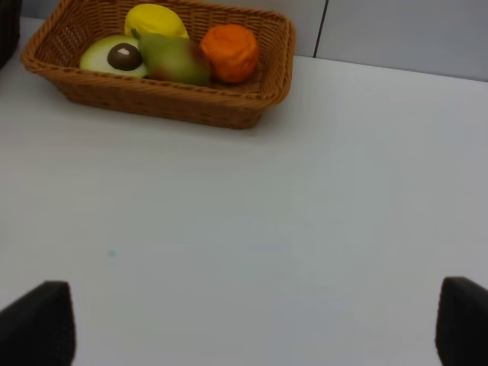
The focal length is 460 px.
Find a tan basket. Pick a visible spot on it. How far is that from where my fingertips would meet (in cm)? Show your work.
Where the fingertips would meet: pixel (260, 303), depth ~ 12.0 cm
Tan basket: pixel (160, 104), depth ~ 52.1 cm
Forward = object depth - fingertip depth = 52.1 - 12.0 = 40.1 cm
Right of the fingertips ~ -9.8 cm
Down from the fingertips ~ -12.2 cm
Straight-line distance = sqrt(forward**2 + right**2 + down**2) = sqrt(40.1**2 + (-9.8)**2 + (-12.2)**2) = 43.0 cm
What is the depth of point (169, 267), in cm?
41.9
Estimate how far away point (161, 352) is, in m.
0.367
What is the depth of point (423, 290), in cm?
42.5
